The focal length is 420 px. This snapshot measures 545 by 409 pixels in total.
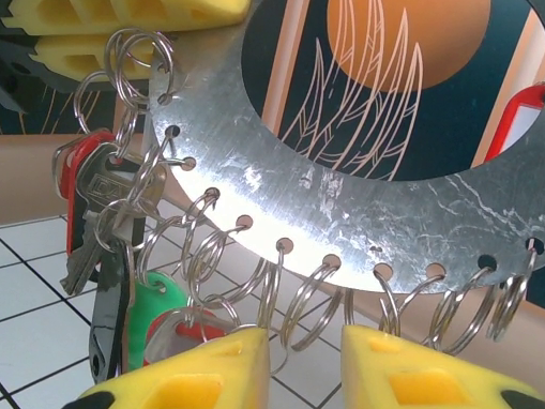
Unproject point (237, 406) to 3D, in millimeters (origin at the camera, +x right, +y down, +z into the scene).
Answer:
(-5, 29, 62)

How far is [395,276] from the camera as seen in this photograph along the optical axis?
0.306 ft

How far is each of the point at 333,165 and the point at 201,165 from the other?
556 mm

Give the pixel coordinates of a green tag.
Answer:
(153, 307)

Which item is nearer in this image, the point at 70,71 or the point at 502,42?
the point at 70,71

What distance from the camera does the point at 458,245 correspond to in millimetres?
94

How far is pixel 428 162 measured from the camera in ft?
1.84

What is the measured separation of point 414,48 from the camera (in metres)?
0.55

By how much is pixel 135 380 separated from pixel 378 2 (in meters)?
0.61

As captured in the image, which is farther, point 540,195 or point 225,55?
point 225,55

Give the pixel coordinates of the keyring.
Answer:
(308, 206)

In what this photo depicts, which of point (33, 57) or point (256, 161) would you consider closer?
point (256, 161)

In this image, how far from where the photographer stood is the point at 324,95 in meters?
0.64

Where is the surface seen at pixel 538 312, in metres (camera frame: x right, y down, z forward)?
(0.328, 0.133, 0.504)

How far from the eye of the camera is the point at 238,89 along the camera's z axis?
11.7 cm

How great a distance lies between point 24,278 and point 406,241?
0.55 m

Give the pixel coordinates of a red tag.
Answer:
(74, 162)

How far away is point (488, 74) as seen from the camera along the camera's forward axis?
0.50 m

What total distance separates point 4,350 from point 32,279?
12.1cm

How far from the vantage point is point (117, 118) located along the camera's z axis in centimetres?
80.0
